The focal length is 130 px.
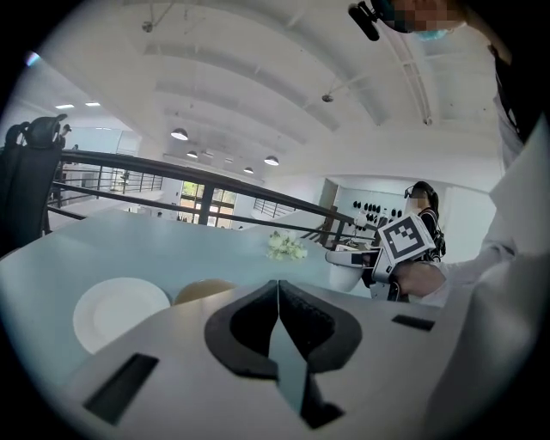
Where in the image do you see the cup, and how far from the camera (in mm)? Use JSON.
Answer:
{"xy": [346, 275], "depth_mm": 237}

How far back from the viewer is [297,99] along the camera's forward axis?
259.8 cm

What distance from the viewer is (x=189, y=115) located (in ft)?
10.663

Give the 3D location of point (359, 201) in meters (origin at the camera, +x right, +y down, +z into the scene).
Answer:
(3.205, -0.657, 4.438)

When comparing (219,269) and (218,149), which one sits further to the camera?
(218,149)

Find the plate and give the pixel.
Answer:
(117, 312)

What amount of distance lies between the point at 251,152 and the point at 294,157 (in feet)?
6.728

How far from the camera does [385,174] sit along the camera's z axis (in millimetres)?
2205

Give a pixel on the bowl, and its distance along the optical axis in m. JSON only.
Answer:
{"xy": [201, 290], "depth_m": 0.160}

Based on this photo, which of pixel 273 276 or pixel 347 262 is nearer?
pixel 347 262

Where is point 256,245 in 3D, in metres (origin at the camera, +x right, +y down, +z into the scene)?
(-0.081, 0.112, 0.534)

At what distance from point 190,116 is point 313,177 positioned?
490.1 centimetres

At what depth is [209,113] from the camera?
10.910 feet

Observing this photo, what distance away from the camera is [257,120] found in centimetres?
366.2

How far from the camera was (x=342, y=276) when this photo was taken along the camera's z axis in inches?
9.55

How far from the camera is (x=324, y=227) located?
10.972 ft

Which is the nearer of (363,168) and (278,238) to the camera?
(278,238)

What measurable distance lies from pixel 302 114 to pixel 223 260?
4.269 m

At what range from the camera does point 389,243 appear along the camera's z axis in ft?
0.542

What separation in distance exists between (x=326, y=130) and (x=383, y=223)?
3186 mm
